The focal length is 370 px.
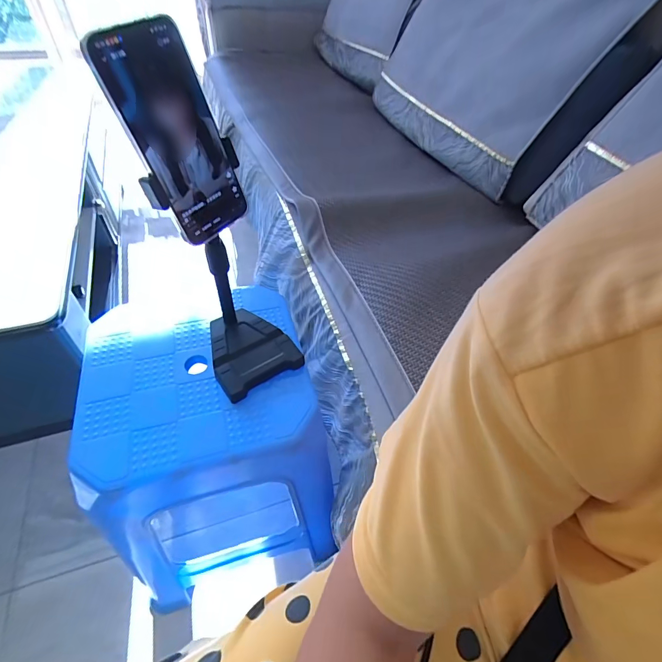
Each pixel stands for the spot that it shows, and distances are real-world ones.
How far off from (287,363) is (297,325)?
238 mm

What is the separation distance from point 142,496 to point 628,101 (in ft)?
3.03

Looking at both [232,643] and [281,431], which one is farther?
[281,431]

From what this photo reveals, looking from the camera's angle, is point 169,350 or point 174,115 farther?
point 169,350

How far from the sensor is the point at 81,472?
0.39m

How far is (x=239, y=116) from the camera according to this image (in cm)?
113.9

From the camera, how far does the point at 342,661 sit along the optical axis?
238 millimetres

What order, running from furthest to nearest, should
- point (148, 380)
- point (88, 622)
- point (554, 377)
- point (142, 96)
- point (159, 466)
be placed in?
1. point (88, 622)
2. point (148, 380)
3. point (159, 466)
4. point (142, 96)
5. point (554, 377)

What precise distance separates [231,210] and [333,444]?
0.43 m

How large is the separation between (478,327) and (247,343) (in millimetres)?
364

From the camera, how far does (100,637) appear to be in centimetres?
65.1

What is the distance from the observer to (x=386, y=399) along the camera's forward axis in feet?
1.64

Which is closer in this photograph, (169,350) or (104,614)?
(169,350)

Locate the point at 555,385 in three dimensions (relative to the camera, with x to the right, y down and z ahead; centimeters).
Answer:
(8.6, 2.1, 14.4)

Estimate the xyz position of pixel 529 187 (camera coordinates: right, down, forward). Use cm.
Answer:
(41.6, -30.0, 78.6)

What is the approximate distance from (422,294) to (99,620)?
2.637 feet

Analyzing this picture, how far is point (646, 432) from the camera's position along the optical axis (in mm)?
130

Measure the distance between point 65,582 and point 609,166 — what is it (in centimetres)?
120.8

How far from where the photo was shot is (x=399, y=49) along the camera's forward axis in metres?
1.13

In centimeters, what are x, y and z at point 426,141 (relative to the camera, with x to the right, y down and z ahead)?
(25.8, -51.3, 101.3)

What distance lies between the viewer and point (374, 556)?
225mm

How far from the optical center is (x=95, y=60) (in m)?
0.25

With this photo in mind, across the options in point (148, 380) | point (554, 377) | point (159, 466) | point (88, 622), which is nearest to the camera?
point (554, 377)
